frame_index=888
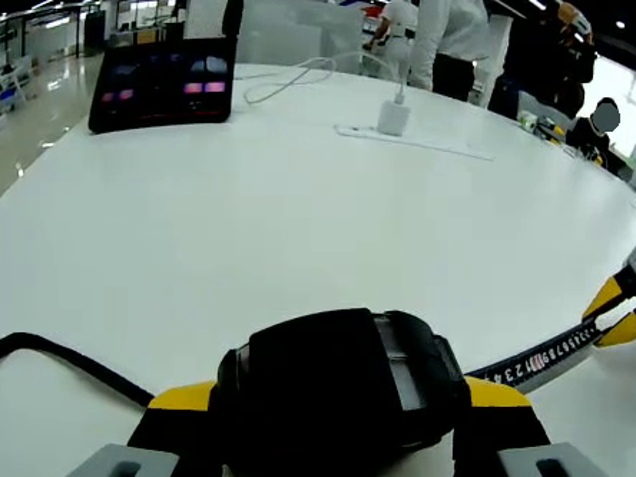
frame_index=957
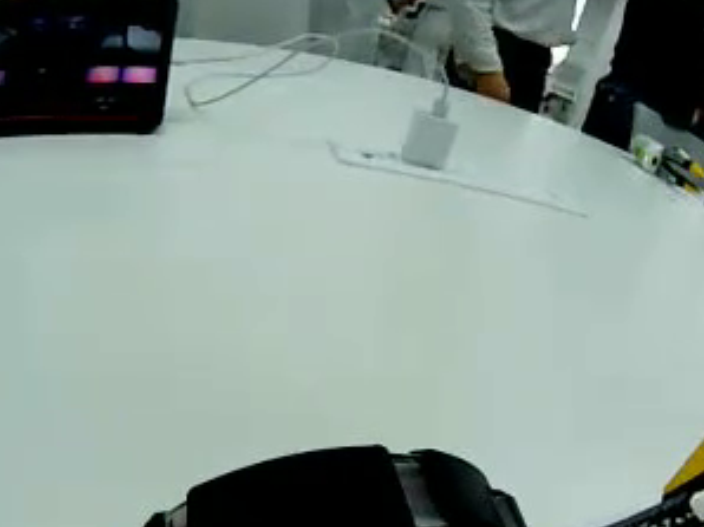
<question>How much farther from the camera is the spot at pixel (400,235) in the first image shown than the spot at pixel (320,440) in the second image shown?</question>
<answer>7.3cm</answer>
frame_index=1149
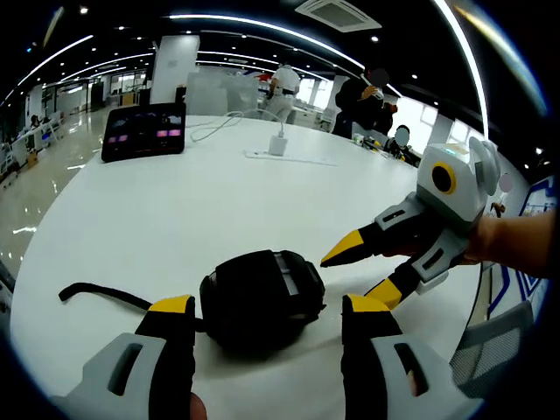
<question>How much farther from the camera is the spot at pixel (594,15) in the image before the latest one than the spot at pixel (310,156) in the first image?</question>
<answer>493.3cm</answer>
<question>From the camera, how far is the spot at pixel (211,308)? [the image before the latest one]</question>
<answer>~23.4cm</answer>
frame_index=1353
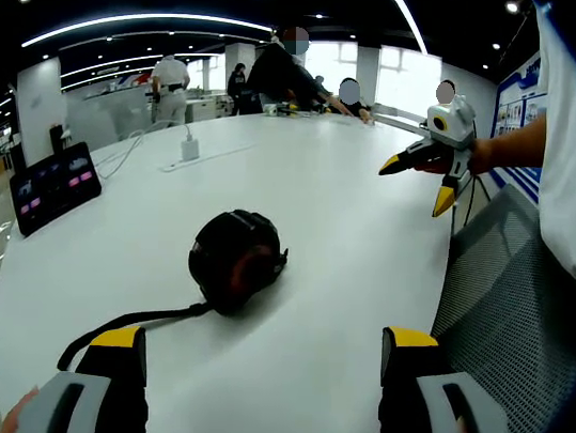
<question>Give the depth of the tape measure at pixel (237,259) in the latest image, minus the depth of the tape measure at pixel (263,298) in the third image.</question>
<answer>7.8cm</answer>
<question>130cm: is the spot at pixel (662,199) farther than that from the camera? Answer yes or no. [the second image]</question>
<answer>no</answer>
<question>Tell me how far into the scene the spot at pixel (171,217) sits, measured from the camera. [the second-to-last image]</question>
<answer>~22.6cm</answer>
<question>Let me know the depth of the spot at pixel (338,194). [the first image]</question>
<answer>~29.4cm</answer>
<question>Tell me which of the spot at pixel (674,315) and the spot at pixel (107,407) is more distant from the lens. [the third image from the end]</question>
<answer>the spot at pixel (674,315)</answer>
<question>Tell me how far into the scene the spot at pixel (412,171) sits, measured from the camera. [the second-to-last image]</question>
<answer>~112.0cm</answer>
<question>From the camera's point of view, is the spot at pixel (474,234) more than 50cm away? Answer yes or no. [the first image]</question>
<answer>no</answer>
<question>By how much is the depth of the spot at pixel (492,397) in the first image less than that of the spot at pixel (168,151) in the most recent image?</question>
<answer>54.4cm</answer>
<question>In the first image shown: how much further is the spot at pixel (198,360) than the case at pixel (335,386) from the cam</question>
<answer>~7.6cm</answer>
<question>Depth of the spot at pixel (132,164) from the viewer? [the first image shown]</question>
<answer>~29.0cm</answer>
